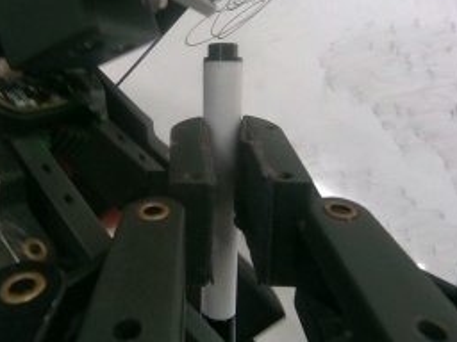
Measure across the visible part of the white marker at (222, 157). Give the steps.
Actual size ≈ 7.7 cm
Endpoints: (221, 319), (223, 43)
Size in pixels = √((223 - 221)² + (319 - 43)²) = 276 px
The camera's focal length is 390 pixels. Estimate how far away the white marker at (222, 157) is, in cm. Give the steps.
Depth = focal length × actual size / size in pixels = 390 × 7.7 / 276 = 10.9 cm
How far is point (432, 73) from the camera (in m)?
0.216
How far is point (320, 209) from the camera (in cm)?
7.3
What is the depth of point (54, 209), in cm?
11.0
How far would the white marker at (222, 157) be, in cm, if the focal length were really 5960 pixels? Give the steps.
Depth = focal length × actual size / size in pixels = 5960 × 7.7 / 276 = 166.3 cm
